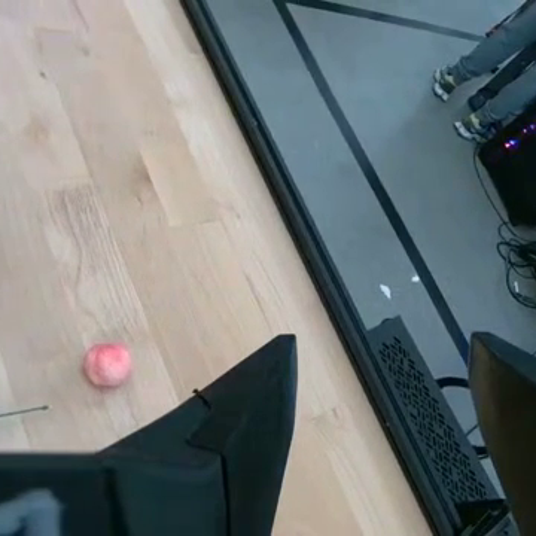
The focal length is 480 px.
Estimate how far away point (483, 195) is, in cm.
234.4
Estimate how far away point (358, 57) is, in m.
2.323
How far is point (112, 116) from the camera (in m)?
0.429
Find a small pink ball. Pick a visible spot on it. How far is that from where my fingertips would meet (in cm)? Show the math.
Where the fingertips would meet: at (380, 353), depth ≈ 10.9 cm
Small pink ball: at (106, 365), depth ≈ 31.6 cm
Ahead = object depth - fingertip depth = 31.6 - 10.9 = 20.7 cm
Right of the fingertips ≈ -16.0 cm
Down from the fingertips ≈ 4.4 cm
Total distance = √(ahead² + right² + down²) = √(20.7² + (-16.0)² + 4.4²) = 26.5 cm
